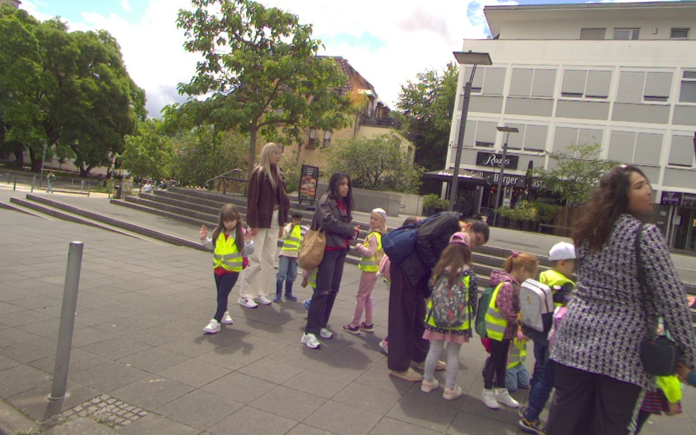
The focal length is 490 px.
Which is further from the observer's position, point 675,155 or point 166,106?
point 675,155

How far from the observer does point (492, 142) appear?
3067cm

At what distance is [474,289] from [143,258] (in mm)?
6281

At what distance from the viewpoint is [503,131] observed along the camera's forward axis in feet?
84.3

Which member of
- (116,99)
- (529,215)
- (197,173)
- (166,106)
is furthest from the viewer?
(116,99)

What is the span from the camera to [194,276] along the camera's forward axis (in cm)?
699

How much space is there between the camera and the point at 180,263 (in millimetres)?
7967

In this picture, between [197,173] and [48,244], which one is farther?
[197,173]

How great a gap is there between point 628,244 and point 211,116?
44.8ft

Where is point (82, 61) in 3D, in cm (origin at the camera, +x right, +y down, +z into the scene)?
(-2844, -1603, 5165)

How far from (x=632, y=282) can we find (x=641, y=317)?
0.15 metres

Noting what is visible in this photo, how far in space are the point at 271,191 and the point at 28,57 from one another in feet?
171

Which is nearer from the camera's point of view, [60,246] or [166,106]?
[60,246]

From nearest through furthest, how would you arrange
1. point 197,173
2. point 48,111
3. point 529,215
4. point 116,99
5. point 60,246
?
point 60,246
point 529,215
point 197,173
point 116,99
point 48,111

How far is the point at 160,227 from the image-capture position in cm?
1126

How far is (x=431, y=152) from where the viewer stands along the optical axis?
45.5 m

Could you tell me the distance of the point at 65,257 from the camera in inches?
289

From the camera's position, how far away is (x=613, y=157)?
27955mm

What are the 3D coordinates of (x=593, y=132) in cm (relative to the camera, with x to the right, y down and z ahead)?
(1434, -477, 2838)

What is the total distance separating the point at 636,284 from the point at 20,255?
25.9 feet

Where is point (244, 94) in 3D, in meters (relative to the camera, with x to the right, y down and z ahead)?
(-3.32, -3.79, 15.44)

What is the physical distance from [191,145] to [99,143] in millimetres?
24899

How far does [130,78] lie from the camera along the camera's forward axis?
62336mm
